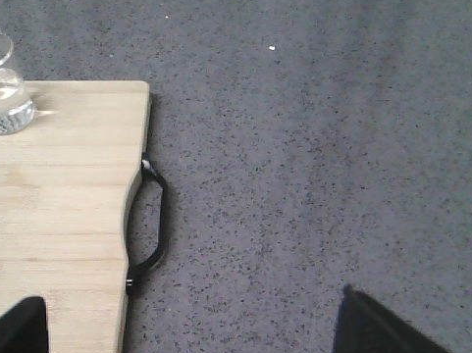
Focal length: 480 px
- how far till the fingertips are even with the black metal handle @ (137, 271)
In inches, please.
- 6.4 in
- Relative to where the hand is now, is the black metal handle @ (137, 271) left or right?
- left
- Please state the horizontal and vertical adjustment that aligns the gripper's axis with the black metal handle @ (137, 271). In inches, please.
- left by 1.4 in, down by 3.0 in
